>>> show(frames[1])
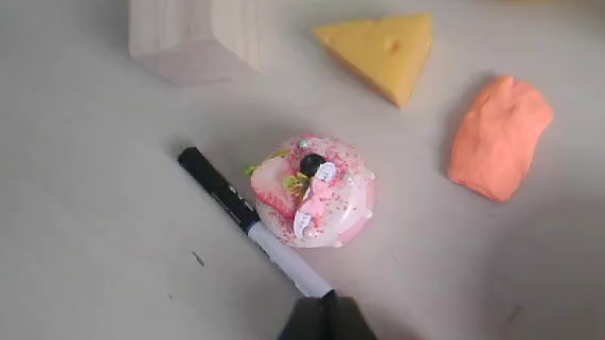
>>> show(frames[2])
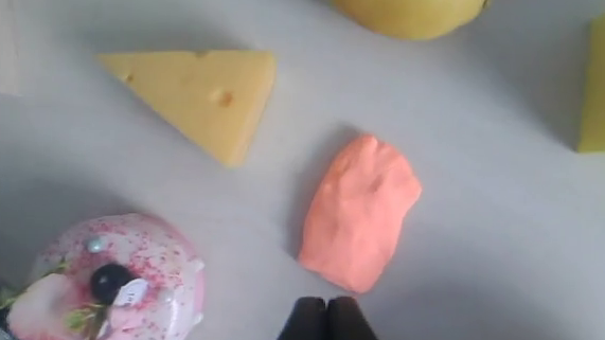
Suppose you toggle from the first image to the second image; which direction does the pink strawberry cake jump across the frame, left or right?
left
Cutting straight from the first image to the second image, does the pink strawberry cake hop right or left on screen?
left
